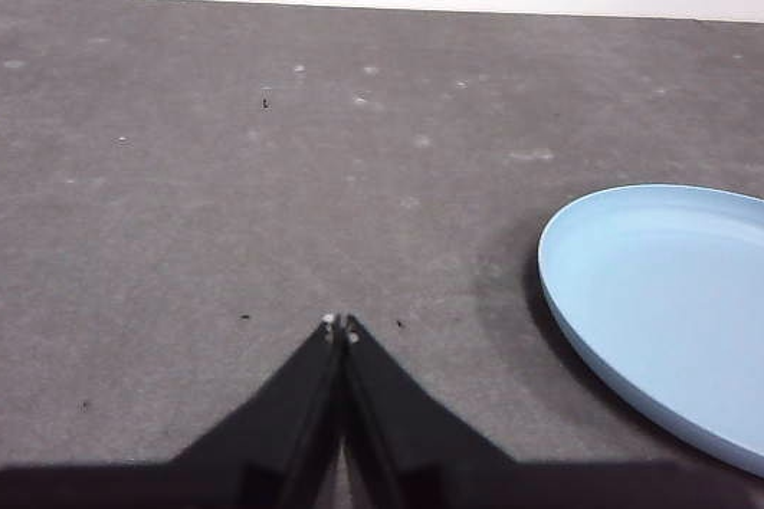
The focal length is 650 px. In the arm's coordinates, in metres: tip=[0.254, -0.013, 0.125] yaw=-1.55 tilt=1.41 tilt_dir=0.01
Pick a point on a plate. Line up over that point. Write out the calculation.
Plate: pixel (675, 308)
Going straight down, the gripper lands: below the image
Error right in the image ≈ 0.174 m
Error up in the image ≈ 0.159 m
Image right, in the arm's axes = (cos(yaw), sin(yaw)) = (cos(-1.55), sin(-1.55)) = (0.021, -1.000)
Image up, in the arm's axes = (-sin(yaw), cos(yaw)) = (1.000, 0.021)
Move = error right * image right + error up * image up = 0.174 * (0.021, -1.000) + 0.159 * (1.000, 0.021) = (0.163, -0.171) m
Target = tip + move = (0.254, -0.013) + (0.163, -0.171) = (0.417, -0.184) m
Distance to move = sqrt(0.163^2 + (-0.171)^2) = 0.236 m
Lined up before the move (within 0.02 m)? 0.236 >= 0.02, so no
